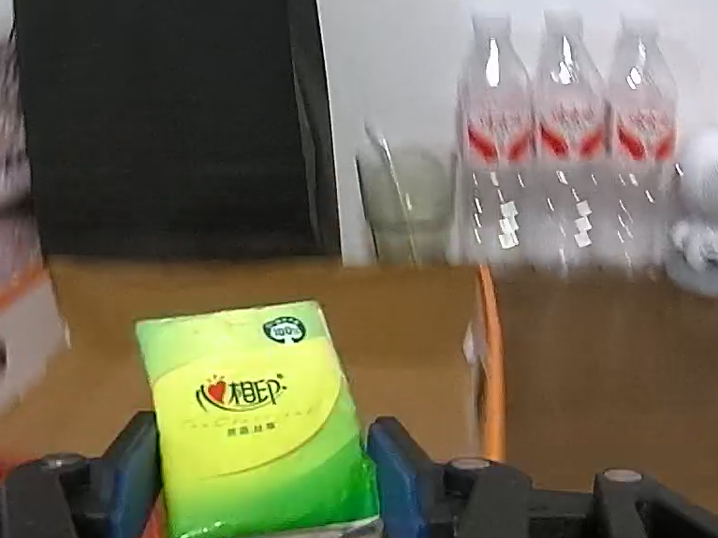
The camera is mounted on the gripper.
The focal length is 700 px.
Where the white figurine at (716, 210) is the reference, is the green tissue pack at (257, 415) right or left of it in the photo?
Answer: left
quick one: in the image, would the green tissue pack at (257, 415) go down or up to get to the white figurine at (716, 210)?
Answer: up
Is the width of the green tissue pack at (257, 415) smaller than 2 cm? (yes/no)
Answer: No
The green tissue pack at (257, 415) is the target. Does the white figurine at (716, 210) need to go farther from the camera or closer to it to reach it? Answer with one word.
Answer: closer
